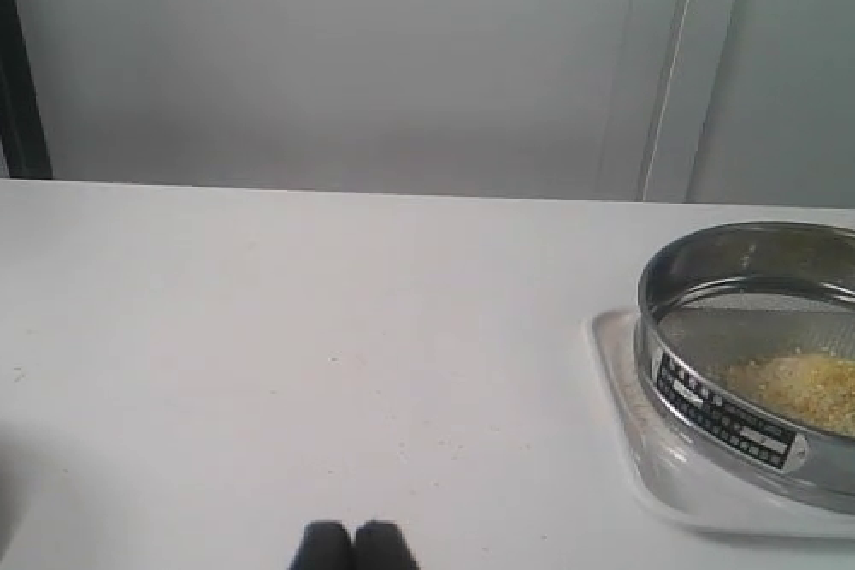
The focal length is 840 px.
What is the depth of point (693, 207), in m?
0.708
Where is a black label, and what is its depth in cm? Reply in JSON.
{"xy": [736, 427], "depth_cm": 41.3}
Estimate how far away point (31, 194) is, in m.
0.750
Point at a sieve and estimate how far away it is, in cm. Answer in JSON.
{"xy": [736, 295], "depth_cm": 55.2}
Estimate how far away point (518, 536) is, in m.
0.397
